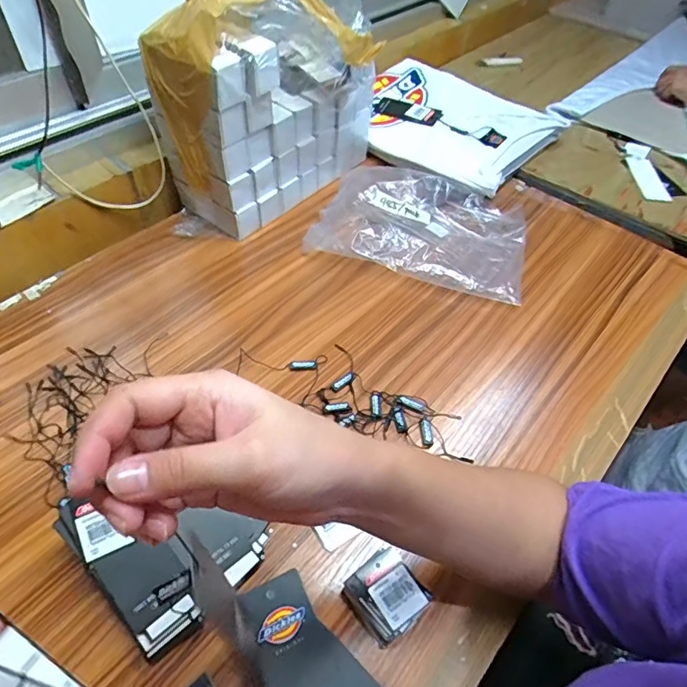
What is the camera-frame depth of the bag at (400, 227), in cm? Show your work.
Edge pixels: (307, 232), (521, 288)
Physical size parallel to the image plane ≈ 30.3 cm
Size in pixels = √((521 - 307)² + (288 - 232)²) = 221 px
Focal length ≈ 480 px
Distance = focal length · physical size / size in pixels = 480 · 30.3 / 221 = 65.8 cm
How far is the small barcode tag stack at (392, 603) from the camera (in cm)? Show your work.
Edge pixels: (363, 564), (410, 628)
Physical size parallel to the image plane ≈ 6.2 cm
Size in pixels = √((410 - 363)² + (628 - 564)²) = 79 px
Distance = focal length · physical size / size in pixels = 480 · 6.2 / 79 = 37.7 cm
